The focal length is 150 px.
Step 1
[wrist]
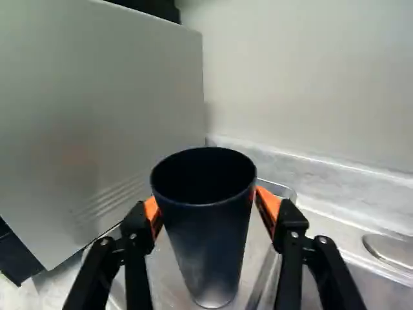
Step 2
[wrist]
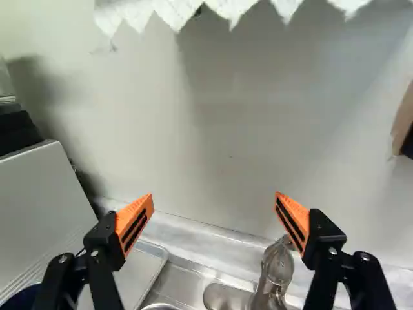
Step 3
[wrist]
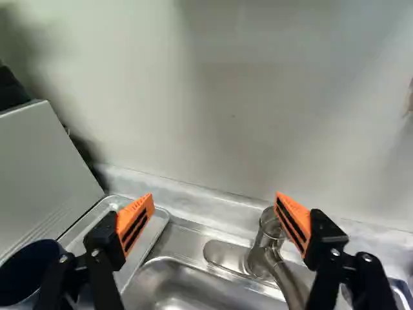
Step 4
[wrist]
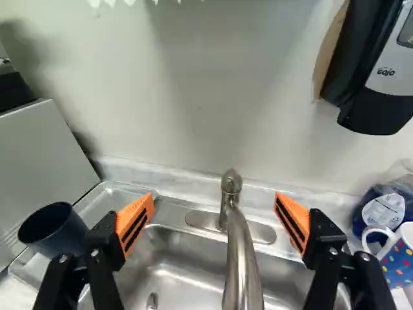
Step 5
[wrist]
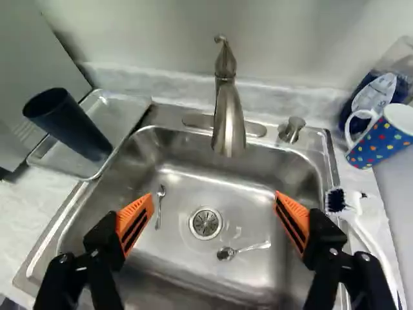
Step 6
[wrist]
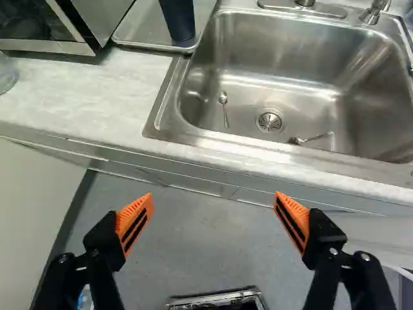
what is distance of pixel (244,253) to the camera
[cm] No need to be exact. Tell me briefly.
Estimated at 104 centimetres.
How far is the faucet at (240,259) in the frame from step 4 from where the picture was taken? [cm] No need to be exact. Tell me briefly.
19 centimetres from the camera.
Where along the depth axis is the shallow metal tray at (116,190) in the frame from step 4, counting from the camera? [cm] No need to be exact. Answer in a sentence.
I'd estimate 56 centimetres.
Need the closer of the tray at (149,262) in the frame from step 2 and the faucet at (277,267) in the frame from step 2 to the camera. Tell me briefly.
Looks like the faucet.
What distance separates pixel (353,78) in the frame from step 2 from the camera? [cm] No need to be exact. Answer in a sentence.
The depth is 20 centimetres.
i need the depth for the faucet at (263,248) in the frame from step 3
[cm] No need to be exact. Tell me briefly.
About 26 centimetres.
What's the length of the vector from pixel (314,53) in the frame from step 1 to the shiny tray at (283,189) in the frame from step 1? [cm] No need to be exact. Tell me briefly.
Close to 27 centimetres.
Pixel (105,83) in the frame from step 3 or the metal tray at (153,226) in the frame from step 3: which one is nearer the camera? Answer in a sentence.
Pixel (105,83) in the frame from step 3 sits closer.
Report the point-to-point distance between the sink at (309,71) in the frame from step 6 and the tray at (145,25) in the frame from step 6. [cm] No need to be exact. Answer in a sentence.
I get 57 centimetres.
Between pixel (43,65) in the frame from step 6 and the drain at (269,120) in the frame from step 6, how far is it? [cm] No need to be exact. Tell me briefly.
Estimated: 71 centimetres.
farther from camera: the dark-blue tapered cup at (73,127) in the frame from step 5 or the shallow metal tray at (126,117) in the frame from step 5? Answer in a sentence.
The farther one is the shallow metal tray.
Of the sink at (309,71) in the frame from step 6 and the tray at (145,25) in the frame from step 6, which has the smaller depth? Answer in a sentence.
The tray is nearer.
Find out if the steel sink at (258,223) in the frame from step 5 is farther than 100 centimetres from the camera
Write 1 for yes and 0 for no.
0
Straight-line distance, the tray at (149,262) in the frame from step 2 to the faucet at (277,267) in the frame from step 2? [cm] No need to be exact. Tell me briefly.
Around 34 centimetres, point to point.
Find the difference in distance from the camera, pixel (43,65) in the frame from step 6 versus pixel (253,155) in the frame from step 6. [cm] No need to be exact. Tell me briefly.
Close to 10 centimetres.
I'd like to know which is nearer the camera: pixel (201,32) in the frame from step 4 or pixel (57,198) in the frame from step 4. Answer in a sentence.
Pixel (201,32) in the frame from step 4 is closest.
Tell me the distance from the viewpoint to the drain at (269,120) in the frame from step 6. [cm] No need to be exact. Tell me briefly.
Estimated at 58 centimetres.
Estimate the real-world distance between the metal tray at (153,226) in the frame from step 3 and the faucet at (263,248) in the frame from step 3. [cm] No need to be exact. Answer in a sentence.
That's roughly 30 centimetres.
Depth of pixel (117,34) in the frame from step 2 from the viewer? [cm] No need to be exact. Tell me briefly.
Roughly 27 centimetres from the viewpoint.
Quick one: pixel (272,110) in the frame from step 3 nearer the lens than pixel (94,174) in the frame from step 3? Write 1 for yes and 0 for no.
1
